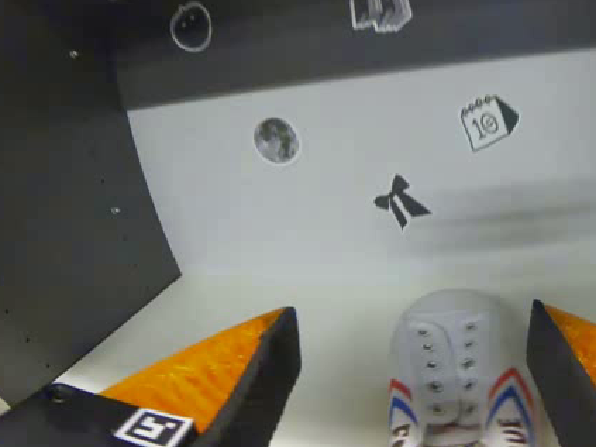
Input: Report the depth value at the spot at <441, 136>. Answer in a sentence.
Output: From the look of it, the spot at <441, 136> is 30.1 centimetres from the camera.
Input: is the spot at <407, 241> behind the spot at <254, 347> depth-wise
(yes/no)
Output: yes
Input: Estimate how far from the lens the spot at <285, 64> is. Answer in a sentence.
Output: From the lens, the spot at <285, 64> is about 31.5 centimetres away.
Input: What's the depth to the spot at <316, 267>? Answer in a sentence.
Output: The camera is separated from the spot at <316, 267> by 40.4 centimetres.
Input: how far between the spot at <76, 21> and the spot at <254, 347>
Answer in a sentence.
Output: The distance of the spot at <76, 21> from the spot at <254, 347> is about 34.7 centimetres.
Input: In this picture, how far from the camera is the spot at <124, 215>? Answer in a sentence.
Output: In camera coordinates, the spot at <124, 215> has a depth of 40.8 centimetres.
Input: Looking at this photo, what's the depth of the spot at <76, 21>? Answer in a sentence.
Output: From the viewpoint of this photo, the spot at <76, 21> is 32.3 centimetres away.
